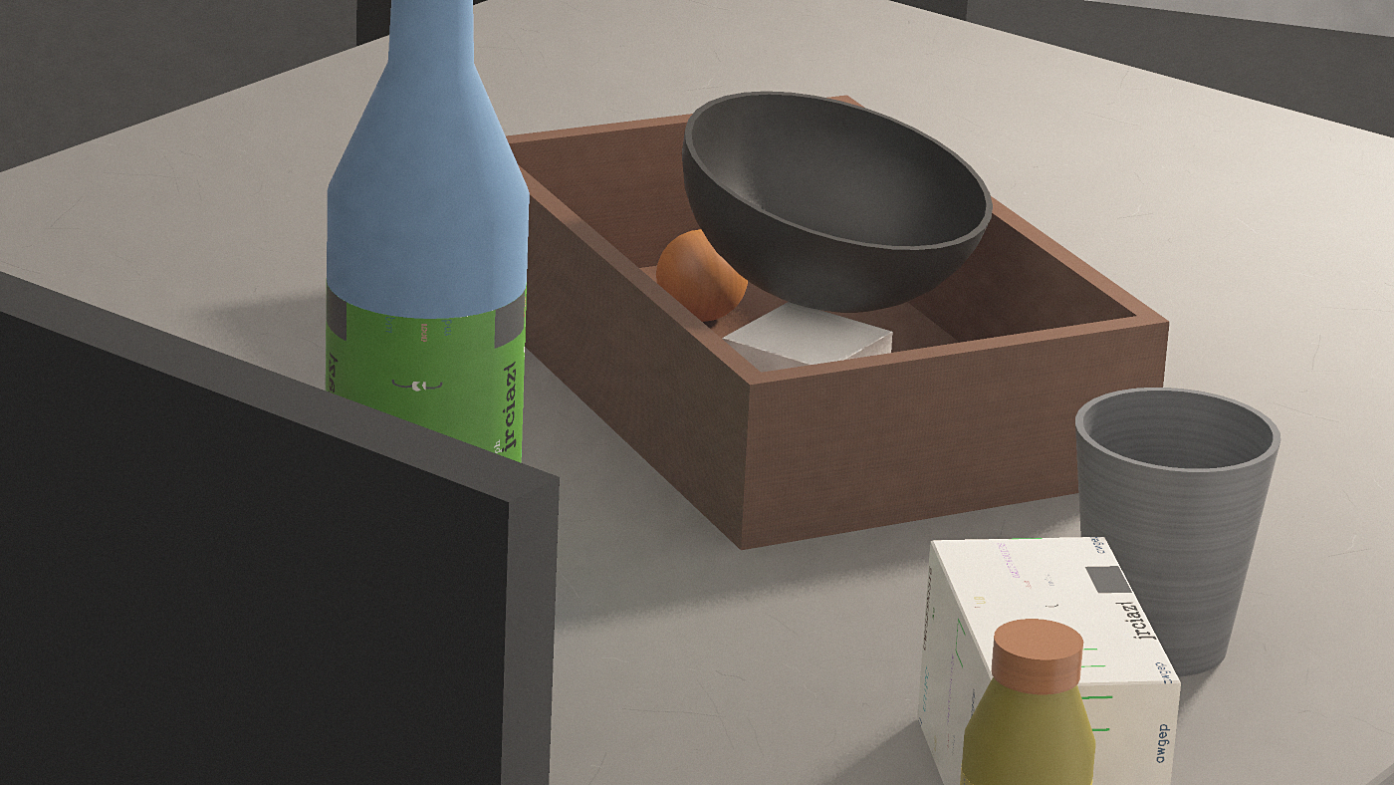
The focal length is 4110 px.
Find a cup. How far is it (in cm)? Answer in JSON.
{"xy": [1177, 506], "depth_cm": 157.6}
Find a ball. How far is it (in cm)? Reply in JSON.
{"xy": [699, 277], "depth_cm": 189.3}
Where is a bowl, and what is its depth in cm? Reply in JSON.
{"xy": [830, 193], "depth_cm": 186.7}
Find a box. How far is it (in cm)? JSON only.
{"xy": [1072, 596], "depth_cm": 150.6}
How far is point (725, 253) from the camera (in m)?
1.782
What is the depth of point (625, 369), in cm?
178.7
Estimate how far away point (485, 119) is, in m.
1.527
